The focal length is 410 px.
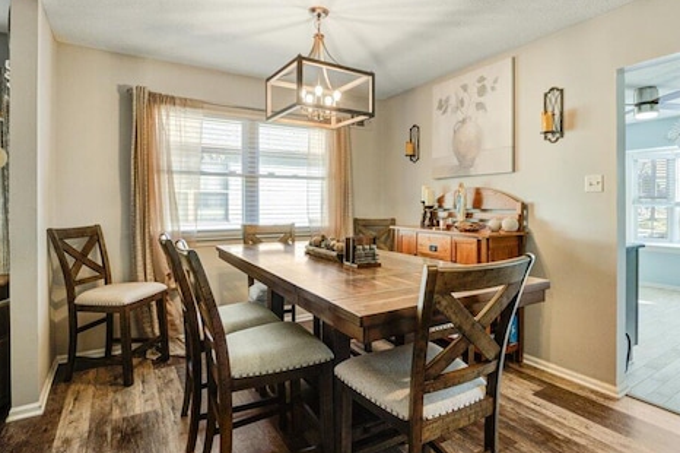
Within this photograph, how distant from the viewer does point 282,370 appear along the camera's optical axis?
1.79 meters

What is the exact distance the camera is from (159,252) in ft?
12.1

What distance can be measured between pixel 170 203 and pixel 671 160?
6548mm

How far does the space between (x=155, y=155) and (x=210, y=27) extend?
1248 millimetres

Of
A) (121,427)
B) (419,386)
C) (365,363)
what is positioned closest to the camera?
(419,386)

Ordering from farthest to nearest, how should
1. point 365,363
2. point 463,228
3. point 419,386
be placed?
point 463,228 > point 365,363 > point 419,386

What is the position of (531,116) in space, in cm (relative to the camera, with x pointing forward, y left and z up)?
(301, -149, 85)

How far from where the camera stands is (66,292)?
333 centimetres

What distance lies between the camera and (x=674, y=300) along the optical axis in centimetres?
491

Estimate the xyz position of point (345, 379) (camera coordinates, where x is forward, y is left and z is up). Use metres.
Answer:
(1.66, -0.03, -0.59)

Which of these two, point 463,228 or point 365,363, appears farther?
point 463,228

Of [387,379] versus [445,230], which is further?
[445,230]

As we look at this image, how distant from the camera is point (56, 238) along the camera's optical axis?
3.09 m

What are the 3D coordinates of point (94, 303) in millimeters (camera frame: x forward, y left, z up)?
(2980, 1639, -504)

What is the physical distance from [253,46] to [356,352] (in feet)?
8.27

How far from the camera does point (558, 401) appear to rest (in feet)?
8.27

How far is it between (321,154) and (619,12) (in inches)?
115

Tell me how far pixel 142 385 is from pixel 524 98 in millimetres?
3441

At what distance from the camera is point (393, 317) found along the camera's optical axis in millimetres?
1423

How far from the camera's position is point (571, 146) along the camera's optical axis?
274 centimetres

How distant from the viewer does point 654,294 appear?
208 inches

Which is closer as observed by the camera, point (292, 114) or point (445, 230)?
point (292, 114)

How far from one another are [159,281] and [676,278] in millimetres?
6535
